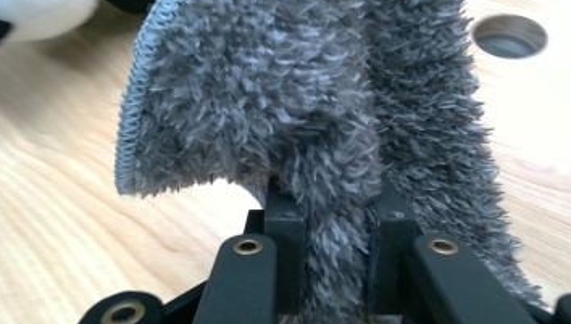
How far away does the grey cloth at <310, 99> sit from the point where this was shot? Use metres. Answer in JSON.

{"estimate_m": 0.077}

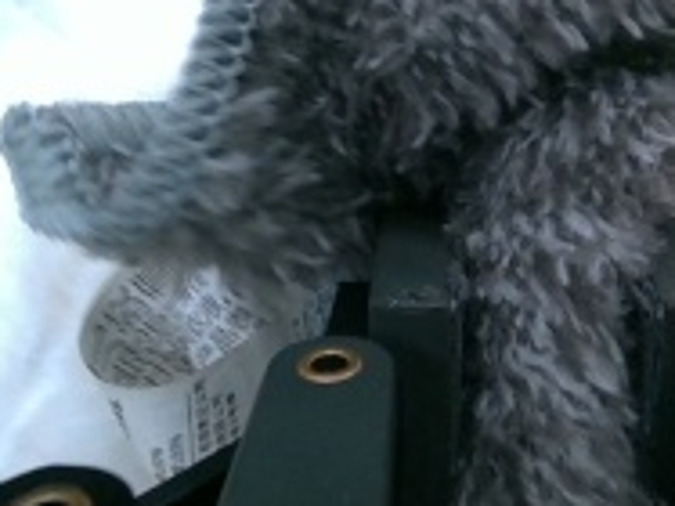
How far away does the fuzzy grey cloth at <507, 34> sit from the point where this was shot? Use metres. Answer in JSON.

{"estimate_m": 0.079}

